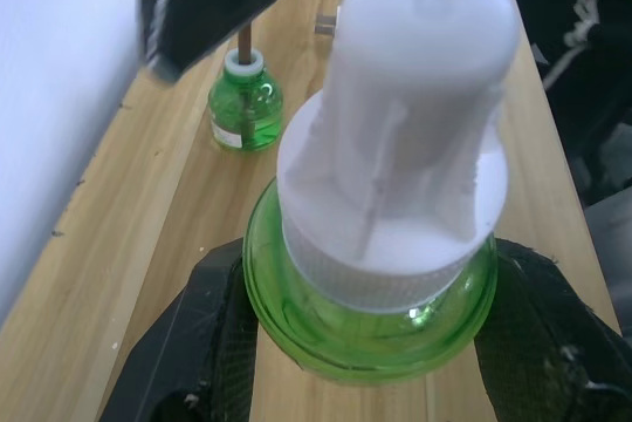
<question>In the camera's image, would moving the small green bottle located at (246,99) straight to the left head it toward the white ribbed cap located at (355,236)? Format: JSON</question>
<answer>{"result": "no"}</answer>
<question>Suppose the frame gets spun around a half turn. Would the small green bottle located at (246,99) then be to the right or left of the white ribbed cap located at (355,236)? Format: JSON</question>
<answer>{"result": "right"}</answer>
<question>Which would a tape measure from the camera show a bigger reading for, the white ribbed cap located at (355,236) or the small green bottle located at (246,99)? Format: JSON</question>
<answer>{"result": "the small green bottle"}</answer>
